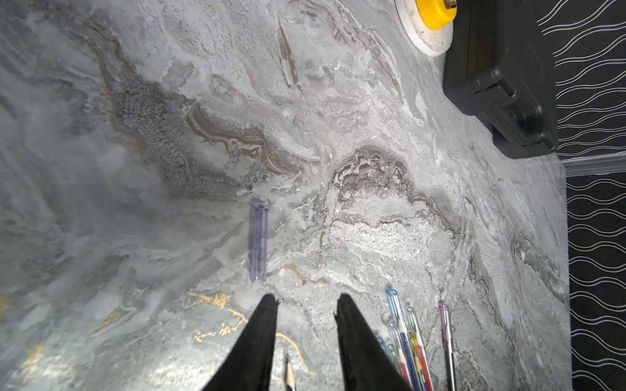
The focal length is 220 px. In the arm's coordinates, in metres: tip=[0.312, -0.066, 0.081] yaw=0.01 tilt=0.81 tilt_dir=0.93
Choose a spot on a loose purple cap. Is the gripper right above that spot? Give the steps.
Loose purple cap: pixel (259, 243)
Spot straight below the gripper: (256, 275)
Gap right in the image: about 0.001 m
Gap up in the image: about 0.021 m
Image right, in the arm's axes = (cos(yaw), sin(yaw)) = (cos(0.01), sin(0.01)) = (1.000, 0.010)
Image up, in the arm's axes = (-sin(yaw), cos(yaw)) = (-0.010, 1.000)
Move = gap right * image right + gap up * image up = 0.001 * (1.000, 0.010) + 0.021 * (-0.010, 1.000) = (0.001, 0.021) m
Target = tip + move = (0.312, -0.066) + (0.001, 0.021) = (0.313, -0.045) m
Distance to move = sqrt(0.001^2 + 0.021^2) = 0.021 m
Lined up (within 0.02 m)? 0.021 >= 0.02, so no
